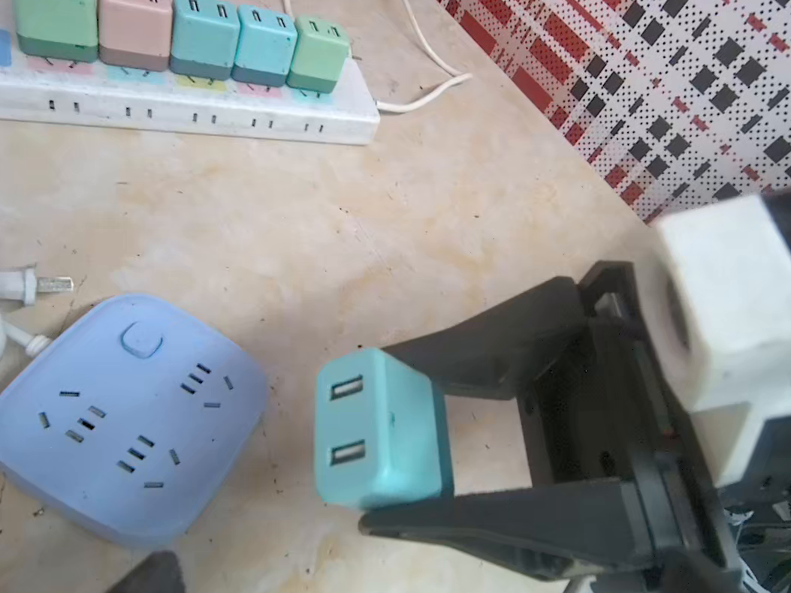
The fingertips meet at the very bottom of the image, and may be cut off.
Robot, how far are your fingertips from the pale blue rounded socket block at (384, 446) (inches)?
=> 1.8
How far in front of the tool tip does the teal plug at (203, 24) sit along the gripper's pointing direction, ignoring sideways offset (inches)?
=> 12.3
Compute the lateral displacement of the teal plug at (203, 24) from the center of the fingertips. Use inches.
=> 5.6 left
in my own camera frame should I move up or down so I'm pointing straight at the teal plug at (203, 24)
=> up
